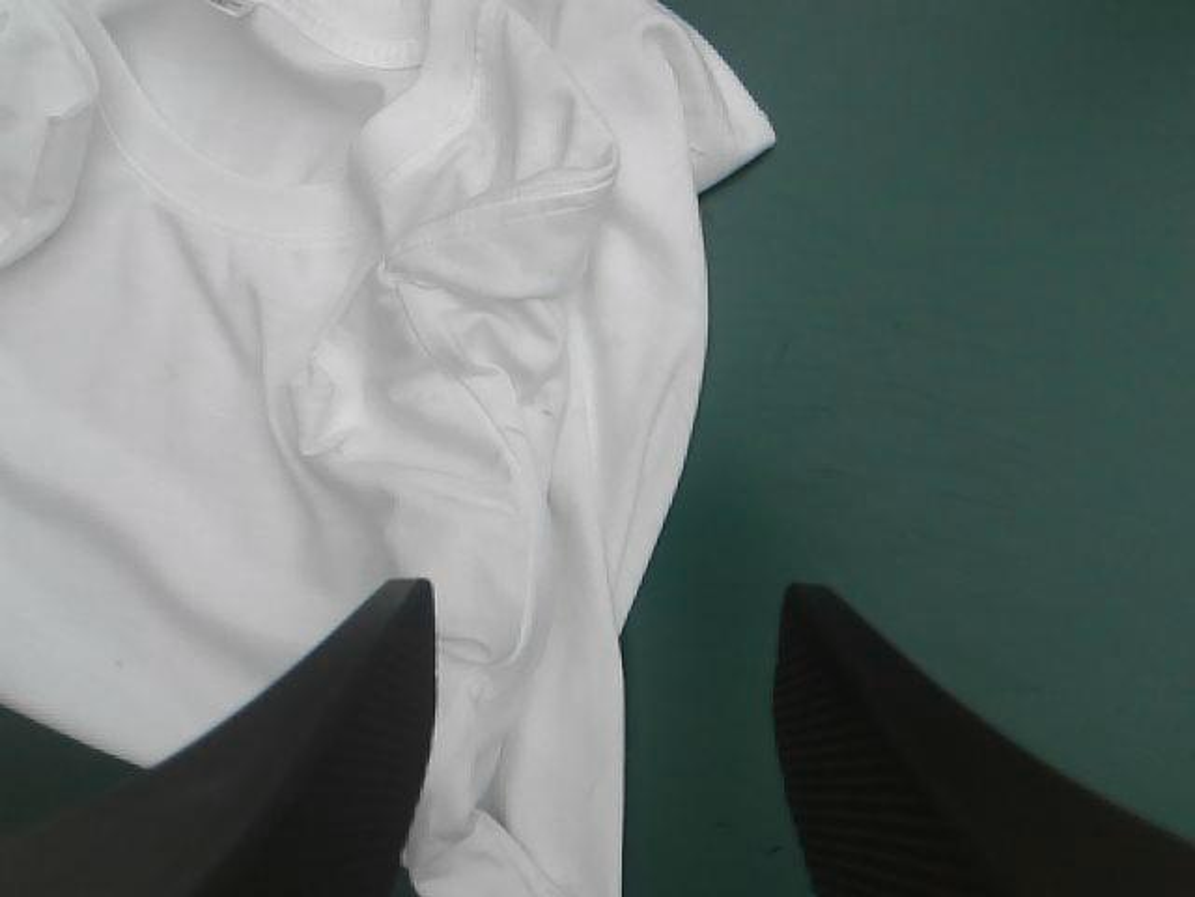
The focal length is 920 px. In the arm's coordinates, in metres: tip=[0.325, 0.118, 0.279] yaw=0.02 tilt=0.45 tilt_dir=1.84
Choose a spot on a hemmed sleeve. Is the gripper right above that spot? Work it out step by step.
Hemmed sleeve: at (47, 75)
Going straight down, the gripper lands at: (664, 542)
Offset right in the image ≈ -0.235 m
Offset up in the image ≈ 0.168 m
Image right, in the arm's axes = (cos(yaw), sin(yaw)) = (cos(0.02), sin(0.02)) = (1.000, 0.020)
Image up, in the arm's axes = (-sin(yaw), cos(yaw)) = (-0.020, 1.000)
Move = offset right · image right + offset up · image up = -0.235 · (1.000, 0.020) + 0.168 · (-0.020, 1.000) = (-0.238, 0.163) m
Target = tip + move = (0.325, 0.118) + (-0.238, 0.163) = (0.087, 0.281) m
Distance to move = √((-0.238)² + 0.163²) = 0.288 m
Lined up (within 0.02 m)? 0.288 ≥ 0.02, so no
